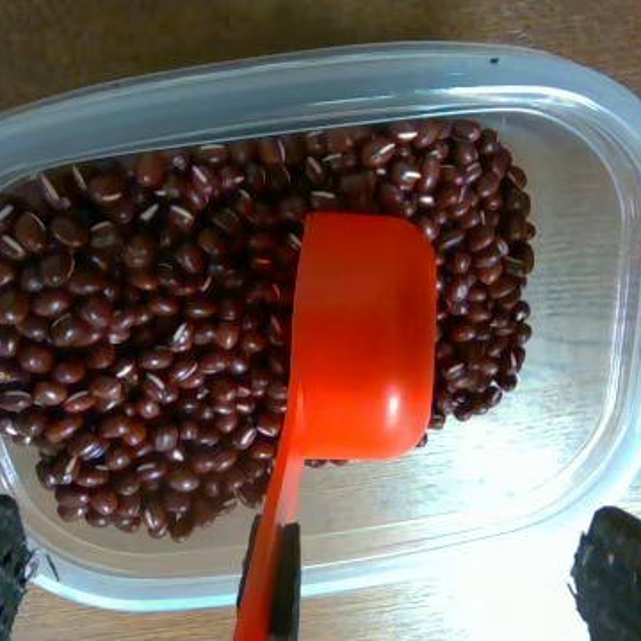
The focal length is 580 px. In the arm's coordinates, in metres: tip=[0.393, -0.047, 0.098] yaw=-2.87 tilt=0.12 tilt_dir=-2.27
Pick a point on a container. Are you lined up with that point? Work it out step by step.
Container: at (495, 492)
Where the gripper would land: (296, 434)
Gap right in the picture ~ 0.084 m
Gap up in the picture ~ -0.081 m
Picture right, in the arm's axes = (cos(yaw), sin(yaw)) = (cos(-2.87), sin(-2.87)) = (-0.963, -0.268)
Picture up, in the arm's axes = (-sin(yaw), cos(yaw)) = (0.268, -0.963)
Move = gap right * picture right + gap up * picture up = 0.084 * (-0.963, -0.268) + (-0.081) * (0.268, -0.963) = (-0.103, 0.055) m
New position = tip + move = (0.393, -0.047) + (-0.103, 0.055) = (0.290, 0.008) m
Distance to move = sqrt((-0.103)**2 + 0.055**2) = 0.117 m
Lined up (within 0.02 m)? 0.117 >= 0.02, so no
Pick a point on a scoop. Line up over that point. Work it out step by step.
Scoop: at (364, 326)
Where the gripper would land: (296, 434)
Gap right in the picture ~ 0.014 m
Gap up in the picture ~ 0.022 m
Picture right, in the arm's axes = (cos(yaw), sin(yaw)) = (cos(-2.87), sin(-2.87)) = (-0.963, -0.268)
Picture up, in the arm's axes = (-sin(yaw), cos(yaw)) = (0.268, -0.963)
Move = gap right * picture right + gap up * picture up = 0.014 * (-0.963, -0.268) + 0.022 * (0.268, -0.963) = (-0.008, -0.025) m
New position = tip + move = (0.393, -0.047) + (-0.008, -0.025) = (0.385, -0.072) m
Distance to move = sqrt((-0.008)**2 + (-0.025)**2) = 0.026 m
Lined up already (within 0.02 m)? 0.026 >= 0.02, so no
